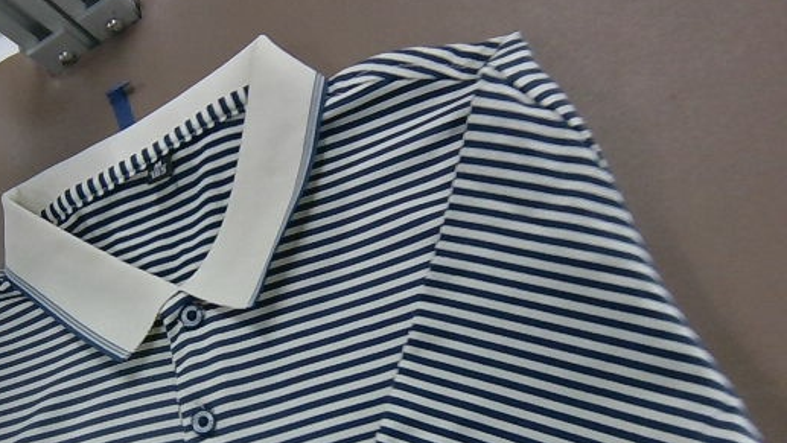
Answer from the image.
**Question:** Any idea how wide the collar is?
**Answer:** 16.1 cm

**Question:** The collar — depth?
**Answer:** 34.1 cm

